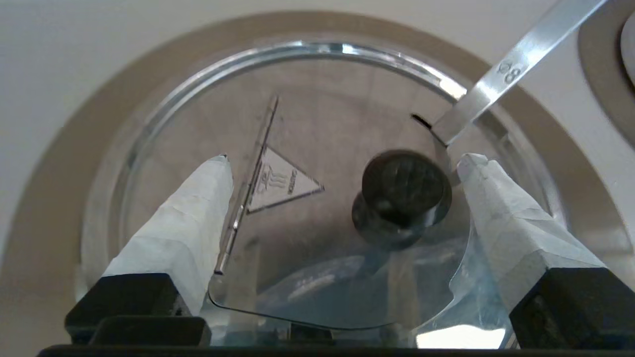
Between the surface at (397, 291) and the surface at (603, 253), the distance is 118 mm.
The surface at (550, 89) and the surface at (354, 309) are 216 mm apart.
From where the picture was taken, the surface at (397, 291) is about 161 mm away.
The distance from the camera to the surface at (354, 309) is 157 mm.
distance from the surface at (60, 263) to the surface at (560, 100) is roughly 322 mm
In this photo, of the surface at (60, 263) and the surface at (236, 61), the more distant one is the surface at (236, 61).
